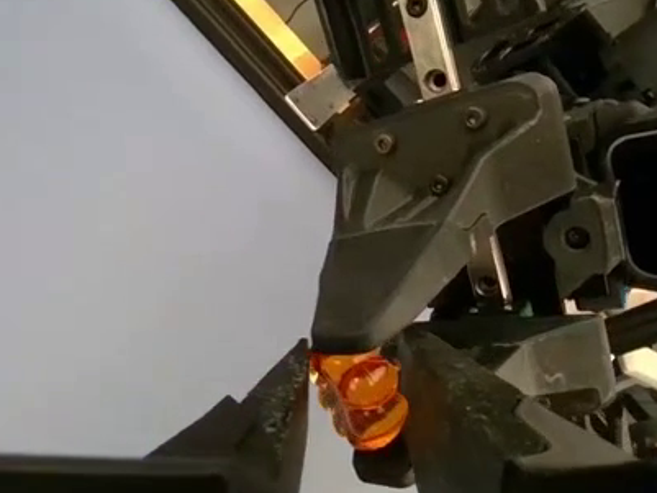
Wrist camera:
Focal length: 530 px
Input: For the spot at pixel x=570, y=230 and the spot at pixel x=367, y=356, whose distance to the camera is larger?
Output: the spot at pixel x=570, y=230
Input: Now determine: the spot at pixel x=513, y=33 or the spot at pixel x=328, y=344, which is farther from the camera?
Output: the spot at pixel x=513, y=33
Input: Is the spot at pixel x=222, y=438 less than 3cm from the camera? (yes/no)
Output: no
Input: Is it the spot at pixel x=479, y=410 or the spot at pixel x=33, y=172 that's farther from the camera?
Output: the spot at pixel x=33, y=172
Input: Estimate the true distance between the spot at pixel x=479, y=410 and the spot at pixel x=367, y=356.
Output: 3.1cm
